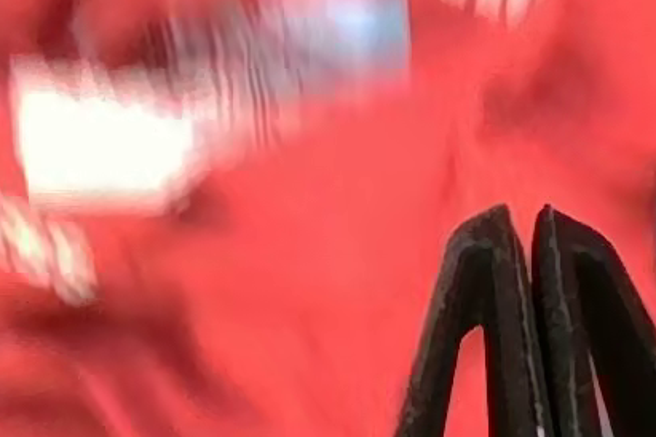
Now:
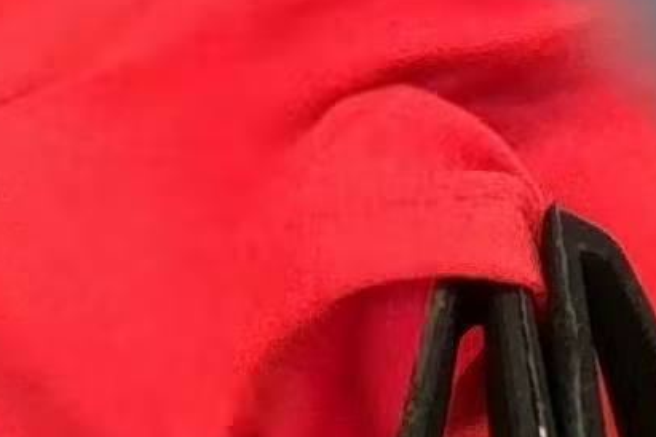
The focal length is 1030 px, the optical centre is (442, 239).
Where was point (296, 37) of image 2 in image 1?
out of view
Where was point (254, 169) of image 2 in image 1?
out of view
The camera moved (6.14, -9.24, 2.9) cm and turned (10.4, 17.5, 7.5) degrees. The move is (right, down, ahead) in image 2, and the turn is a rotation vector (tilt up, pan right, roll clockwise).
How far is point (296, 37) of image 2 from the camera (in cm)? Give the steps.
Match in image 1: out of view, so can't triangulate
Estimated depth ~ 16.5 cm
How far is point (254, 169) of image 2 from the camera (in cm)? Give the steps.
Match in image 1: out of view, so can't triangulate
Estimated depth ~ 16.7 cm
